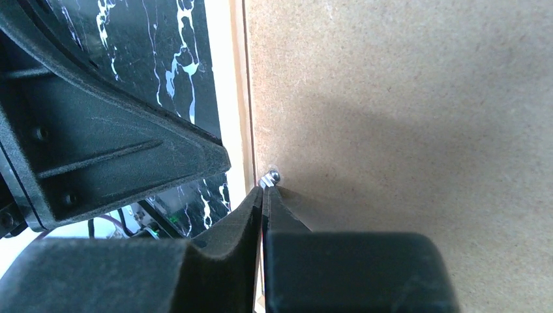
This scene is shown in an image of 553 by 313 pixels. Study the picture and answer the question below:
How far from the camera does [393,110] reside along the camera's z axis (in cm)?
9.0

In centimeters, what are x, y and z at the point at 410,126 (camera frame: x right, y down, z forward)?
(4.2, -1.0, 8.8)

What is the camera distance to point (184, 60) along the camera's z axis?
0.177 metres

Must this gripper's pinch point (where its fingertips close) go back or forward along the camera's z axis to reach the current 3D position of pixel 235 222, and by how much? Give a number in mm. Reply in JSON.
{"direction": "back", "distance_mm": 56}

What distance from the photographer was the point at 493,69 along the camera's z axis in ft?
0.224

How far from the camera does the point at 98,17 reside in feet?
0.782

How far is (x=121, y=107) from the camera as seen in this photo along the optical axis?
0.123 meters

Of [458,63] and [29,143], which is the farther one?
[29,143]

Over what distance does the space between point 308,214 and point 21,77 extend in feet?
0.433

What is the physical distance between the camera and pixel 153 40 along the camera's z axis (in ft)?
0.634

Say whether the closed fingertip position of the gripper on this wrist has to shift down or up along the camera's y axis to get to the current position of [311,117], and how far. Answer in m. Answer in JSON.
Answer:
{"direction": "up", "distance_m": 0.035}

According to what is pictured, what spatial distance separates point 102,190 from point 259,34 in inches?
4.01

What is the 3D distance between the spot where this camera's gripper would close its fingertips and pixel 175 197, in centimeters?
18.0

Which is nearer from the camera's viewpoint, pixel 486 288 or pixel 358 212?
pixel 486 288

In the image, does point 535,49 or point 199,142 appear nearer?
point 535,49

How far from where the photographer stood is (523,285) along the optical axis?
0.270 ft

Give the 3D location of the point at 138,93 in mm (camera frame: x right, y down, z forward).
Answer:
(-122, -58, 247)

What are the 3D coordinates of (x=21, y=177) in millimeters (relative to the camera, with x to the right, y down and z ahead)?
(-100, 7, 110)

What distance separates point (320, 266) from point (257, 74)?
0.360 feet

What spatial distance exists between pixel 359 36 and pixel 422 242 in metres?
0.074

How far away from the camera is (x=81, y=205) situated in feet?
0.425

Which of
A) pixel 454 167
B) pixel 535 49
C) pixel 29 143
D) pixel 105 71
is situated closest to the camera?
pixel 535 49

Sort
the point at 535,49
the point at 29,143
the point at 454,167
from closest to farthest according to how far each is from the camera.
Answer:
the point at 535,49, the point at 454,167, the point at 29,143

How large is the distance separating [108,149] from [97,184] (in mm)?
18

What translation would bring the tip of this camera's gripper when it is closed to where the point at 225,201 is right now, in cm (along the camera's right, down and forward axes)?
(-3.2, 1.5, 6.9)

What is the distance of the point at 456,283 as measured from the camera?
0.318 feet

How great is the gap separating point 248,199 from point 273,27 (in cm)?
7.1
